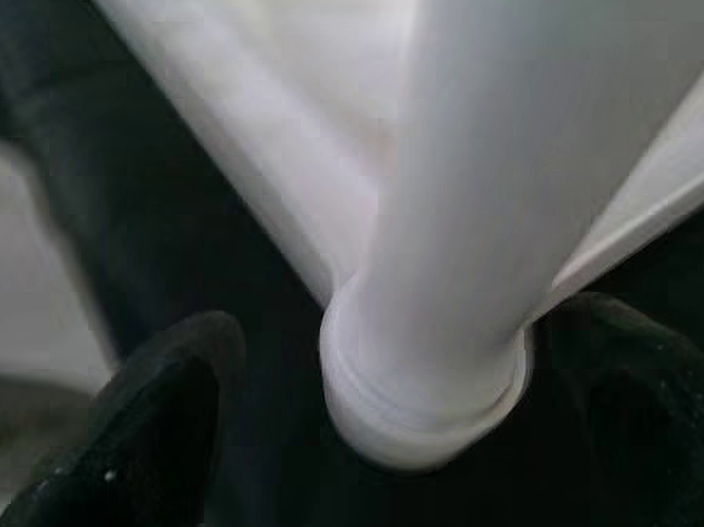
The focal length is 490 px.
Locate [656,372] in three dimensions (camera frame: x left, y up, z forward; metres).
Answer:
(-0.044, -0.016, 0.069)

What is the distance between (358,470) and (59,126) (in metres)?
0.199

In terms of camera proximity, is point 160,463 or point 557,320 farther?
point 557,320

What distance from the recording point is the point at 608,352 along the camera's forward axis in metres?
0.079

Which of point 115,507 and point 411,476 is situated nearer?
point 115,507

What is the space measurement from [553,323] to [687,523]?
0.038 meters

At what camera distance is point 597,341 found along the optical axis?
0.082 meters

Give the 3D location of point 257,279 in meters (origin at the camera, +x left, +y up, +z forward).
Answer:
(0.033, -0.006, 0.170)

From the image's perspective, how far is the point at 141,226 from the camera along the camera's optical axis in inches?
7.47

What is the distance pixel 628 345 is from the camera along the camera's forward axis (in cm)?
7.6

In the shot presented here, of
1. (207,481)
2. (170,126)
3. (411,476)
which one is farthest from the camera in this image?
(170,126)

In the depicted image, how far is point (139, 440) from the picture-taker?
2.48 inches

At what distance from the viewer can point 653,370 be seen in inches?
2.75

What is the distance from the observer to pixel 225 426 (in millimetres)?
85

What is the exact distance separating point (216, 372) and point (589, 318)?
0.066m

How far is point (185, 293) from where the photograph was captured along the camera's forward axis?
0.562ft
